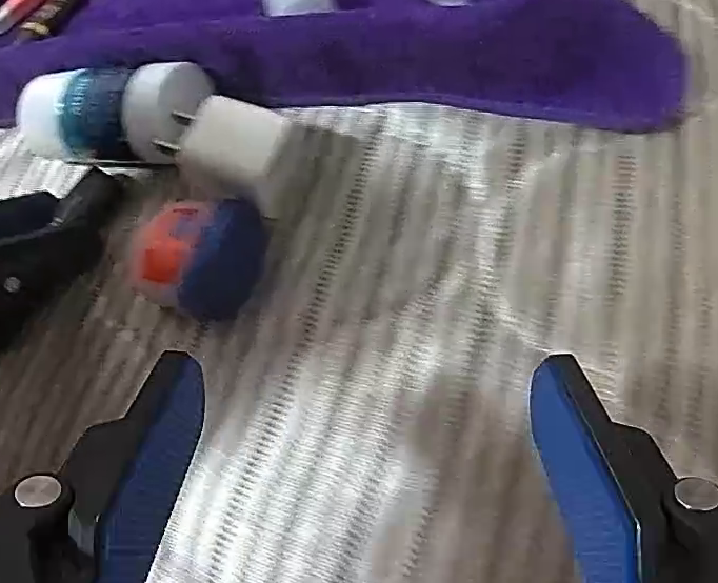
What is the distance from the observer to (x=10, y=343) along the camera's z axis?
20.6 cm

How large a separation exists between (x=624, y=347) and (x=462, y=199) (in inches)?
2.51

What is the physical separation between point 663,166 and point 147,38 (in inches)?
6.94

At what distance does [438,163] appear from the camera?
0.626 feet

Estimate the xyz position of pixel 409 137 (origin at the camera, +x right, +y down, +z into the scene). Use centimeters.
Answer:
(1.6, -4.8, 19.9)

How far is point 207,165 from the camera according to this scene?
18.5 centimetres

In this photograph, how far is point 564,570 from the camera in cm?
13.0

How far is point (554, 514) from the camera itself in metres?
0.137

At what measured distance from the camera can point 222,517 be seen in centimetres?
15.8

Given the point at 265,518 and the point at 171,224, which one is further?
the point at 171,224

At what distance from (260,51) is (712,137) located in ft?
0.475

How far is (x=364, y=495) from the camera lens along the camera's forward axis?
0.152 metres

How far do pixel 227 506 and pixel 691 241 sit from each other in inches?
5.48

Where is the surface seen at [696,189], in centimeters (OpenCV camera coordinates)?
(9.4, -2.6, 16.1)

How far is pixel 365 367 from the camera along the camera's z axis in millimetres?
168

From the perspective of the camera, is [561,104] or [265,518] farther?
[561,104]

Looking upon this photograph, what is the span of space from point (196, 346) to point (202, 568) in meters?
0.065

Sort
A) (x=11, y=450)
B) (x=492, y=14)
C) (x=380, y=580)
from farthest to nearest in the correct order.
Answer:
(x=11, y=450) > (x=492, y=14) > (x=380, y=580)

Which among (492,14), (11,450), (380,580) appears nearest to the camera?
(380,580)

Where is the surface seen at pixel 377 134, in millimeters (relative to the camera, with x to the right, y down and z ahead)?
(6, -50, 203)

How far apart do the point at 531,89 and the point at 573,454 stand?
0.121m

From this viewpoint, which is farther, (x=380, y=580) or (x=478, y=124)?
(x=478, y=124)

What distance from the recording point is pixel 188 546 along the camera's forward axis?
157 millimetres
